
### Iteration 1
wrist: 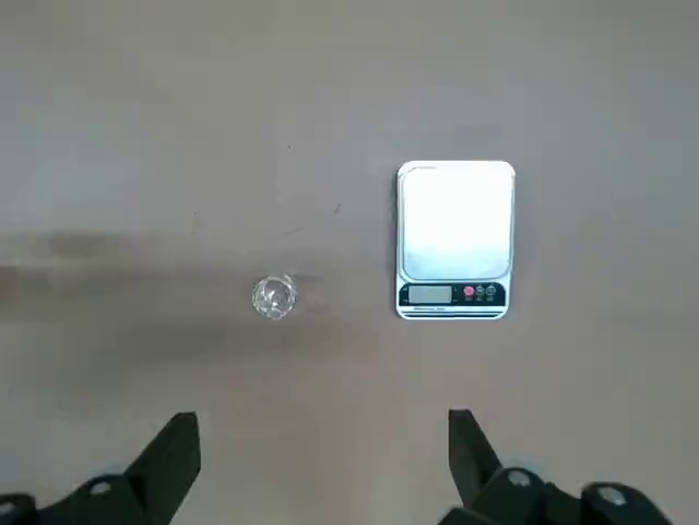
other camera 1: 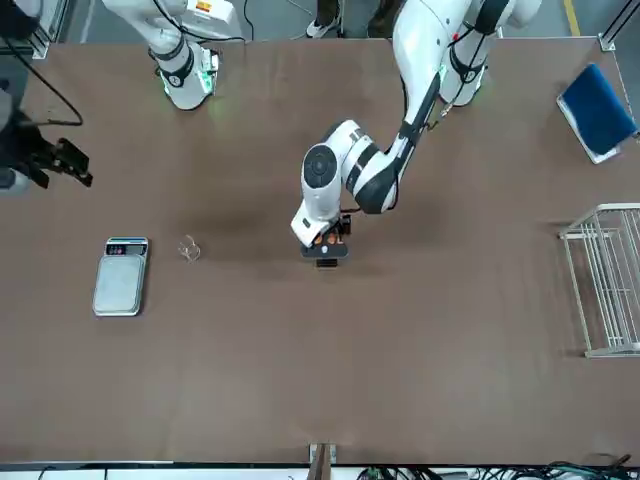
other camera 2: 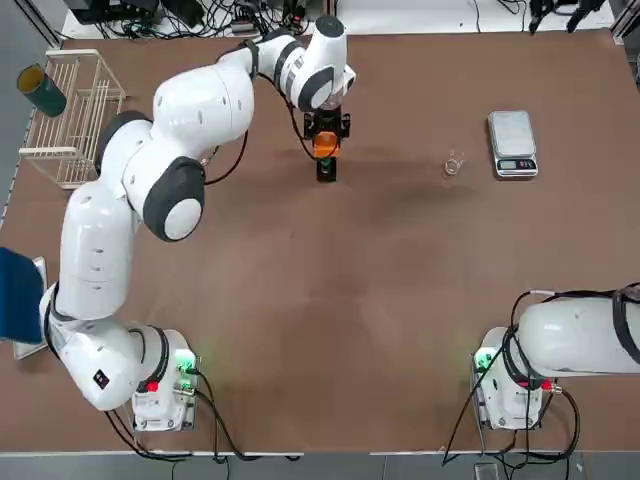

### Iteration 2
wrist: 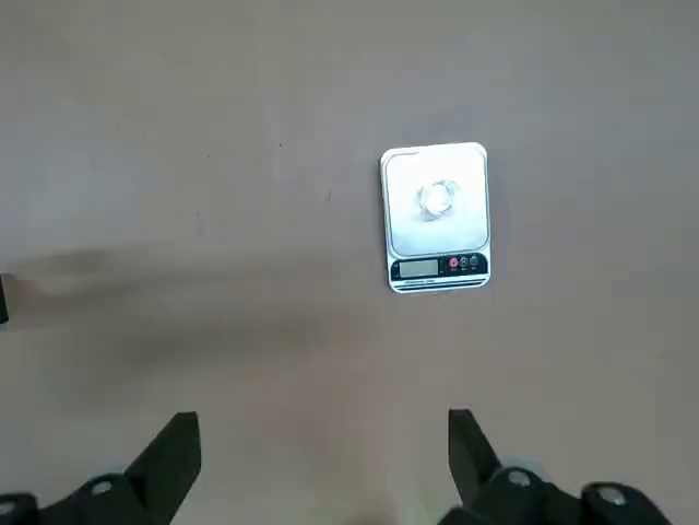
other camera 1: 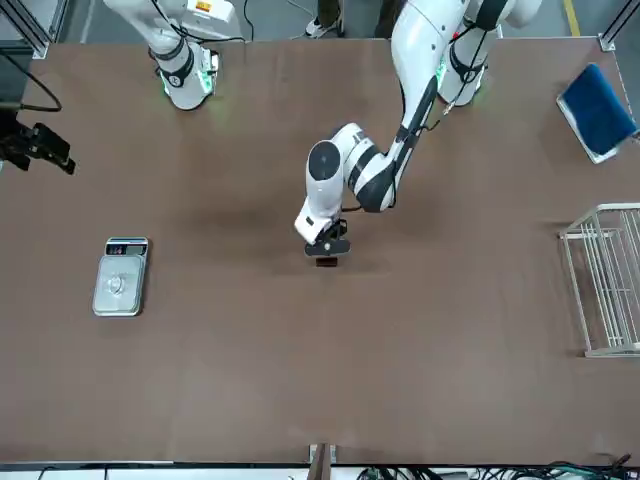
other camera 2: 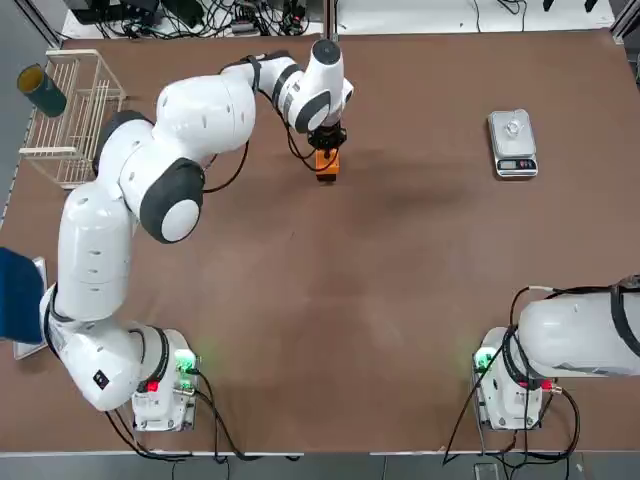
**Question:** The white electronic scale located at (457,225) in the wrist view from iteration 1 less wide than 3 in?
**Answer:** No

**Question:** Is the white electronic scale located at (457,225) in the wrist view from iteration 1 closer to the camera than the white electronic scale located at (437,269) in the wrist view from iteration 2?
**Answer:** Yes

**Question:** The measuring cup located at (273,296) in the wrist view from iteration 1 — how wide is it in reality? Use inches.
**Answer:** 2.3 in

